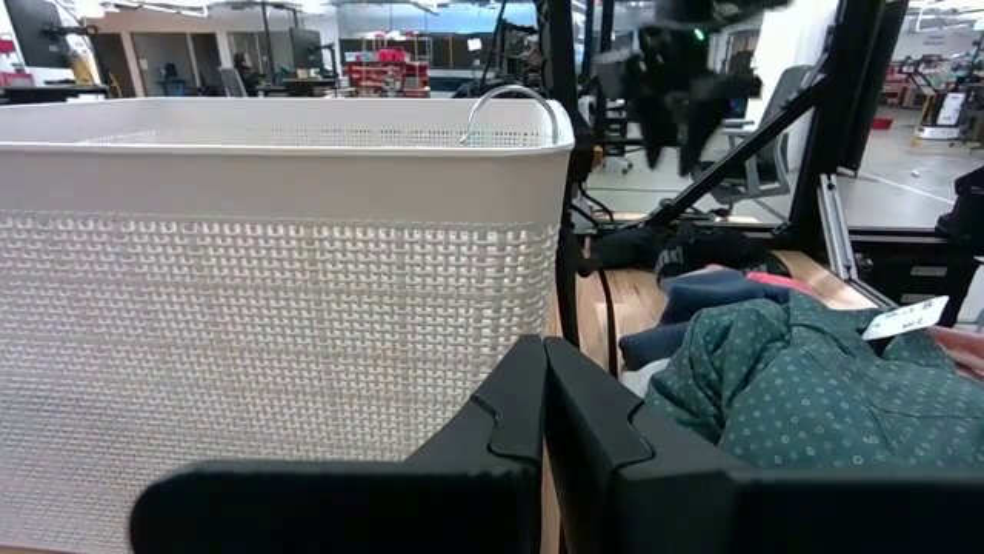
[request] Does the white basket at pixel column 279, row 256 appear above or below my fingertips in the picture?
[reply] In the picture, the white basket at pixel column 279, row 256 is above the fingertips.
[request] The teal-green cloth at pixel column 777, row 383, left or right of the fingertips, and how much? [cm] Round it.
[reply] Seen from the wrist camera, the teal-green cloth at pixel column 777, row 383 is offset from the fingertips by 16 cm right.
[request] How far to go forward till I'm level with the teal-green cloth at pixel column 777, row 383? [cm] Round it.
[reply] Looking down the gripper's axis, the fingertips are behind the teal-green cloth at pixel column 777, row 383 by 16 cm.
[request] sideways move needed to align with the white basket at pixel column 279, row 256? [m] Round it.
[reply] Seen from the wrist camera, the white basket at pixel column 279, row 256 is offset from the fingertips by 0.09 m left.
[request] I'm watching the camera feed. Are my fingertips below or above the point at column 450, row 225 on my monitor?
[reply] In the shot, the fingertips are below the point at column 450, row 225.
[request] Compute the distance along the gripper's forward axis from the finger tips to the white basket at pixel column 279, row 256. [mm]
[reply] The along-axis distance from the fingertips to the white basket at pixel column 279, row 256 works out to 83 mm.
